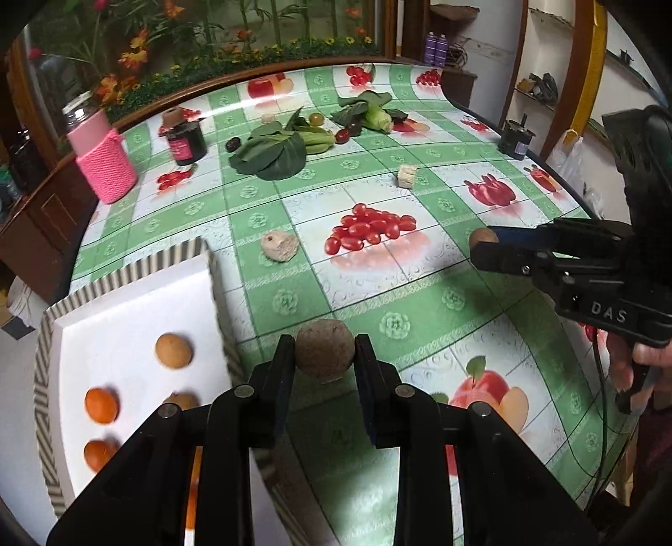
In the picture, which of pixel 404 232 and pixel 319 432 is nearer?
pixel 319 432

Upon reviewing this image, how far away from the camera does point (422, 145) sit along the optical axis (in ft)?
1.114

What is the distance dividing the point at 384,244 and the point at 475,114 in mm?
509

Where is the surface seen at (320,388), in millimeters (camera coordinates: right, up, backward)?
(-2, -74, -158)

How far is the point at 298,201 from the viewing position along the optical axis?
0.858 ft

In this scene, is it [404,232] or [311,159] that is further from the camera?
[311,159]

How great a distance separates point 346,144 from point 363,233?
7.08 inches

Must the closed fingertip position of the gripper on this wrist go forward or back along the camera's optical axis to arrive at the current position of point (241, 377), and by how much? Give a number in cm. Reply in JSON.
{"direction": "forward", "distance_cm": 2.0}

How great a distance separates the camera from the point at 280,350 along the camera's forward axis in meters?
0.106

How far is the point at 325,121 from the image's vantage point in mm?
390

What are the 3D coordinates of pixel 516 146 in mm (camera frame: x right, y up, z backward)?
(345, 231, -324)

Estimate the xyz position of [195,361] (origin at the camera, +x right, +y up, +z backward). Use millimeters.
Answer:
(-94, -63, -166)

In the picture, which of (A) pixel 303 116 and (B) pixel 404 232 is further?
(A) pixel 303 116

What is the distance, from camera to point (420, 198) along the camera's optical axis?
26.2 centimetres

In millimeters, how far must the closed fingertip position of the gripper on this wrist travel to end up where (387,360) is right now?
62

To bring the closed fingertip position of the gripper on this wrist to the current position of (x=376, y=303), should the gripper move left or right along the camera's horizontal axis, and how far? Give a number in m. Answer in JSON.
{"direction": "right", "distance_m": 0.040}

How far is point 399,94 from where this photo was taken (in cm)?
46.6

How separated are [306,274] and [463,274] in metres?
0.137

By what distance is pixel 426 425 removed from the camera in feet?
0.199

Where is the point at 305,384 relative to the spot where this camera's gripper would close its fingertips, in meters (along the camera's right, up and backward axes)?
(-0.012, -0.037, -0.030)

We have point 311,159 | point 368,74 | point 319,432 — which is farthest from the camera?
point 368,74

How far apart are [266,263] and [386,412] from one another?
0.170 metres

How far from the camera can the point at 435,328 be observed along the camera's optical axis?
0.179m

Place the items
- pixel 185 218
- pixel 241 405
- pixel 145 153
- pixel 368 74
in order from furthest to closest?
1. pixel 368 74
2. pixel 145 153
3. pixel 185 218
4. pixel 241 405

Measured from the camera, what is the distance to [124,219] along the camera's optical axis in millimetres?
270

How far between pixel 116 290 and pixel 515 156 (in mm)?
608

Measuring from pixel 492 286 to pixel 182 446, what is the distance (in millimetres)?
243
